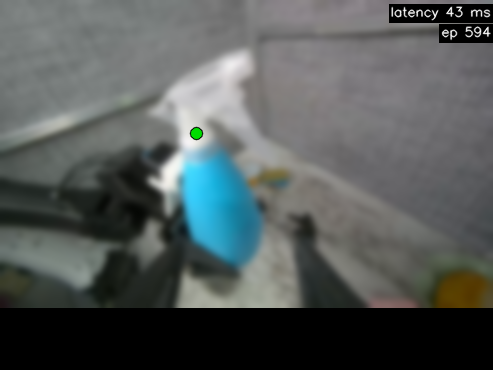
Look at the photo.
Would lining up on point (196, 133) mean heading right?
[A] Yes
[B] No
B
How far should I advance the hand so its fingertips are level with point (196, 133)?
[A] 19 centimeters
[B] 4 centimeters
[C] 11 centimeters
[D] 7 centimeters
D
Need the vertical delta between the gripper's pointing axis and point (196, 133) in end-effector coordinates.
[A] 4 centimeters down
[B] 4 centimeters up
B
